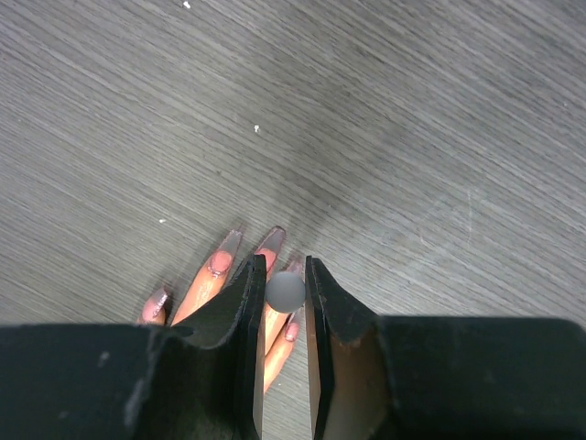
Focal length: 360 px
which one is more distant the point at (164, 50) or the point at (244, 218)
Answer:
point at (244, 218)
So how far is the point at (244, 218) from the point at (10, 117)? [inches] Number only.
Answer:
5.0
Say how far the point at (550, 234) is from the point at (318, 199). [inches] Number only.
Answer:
4.2
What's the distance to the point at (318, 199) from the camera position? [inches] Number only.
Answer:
6.7
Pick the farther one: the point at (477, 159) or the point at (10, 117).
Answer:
point at (10, 117)
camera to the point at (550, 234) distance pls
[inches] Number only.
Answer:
6.3
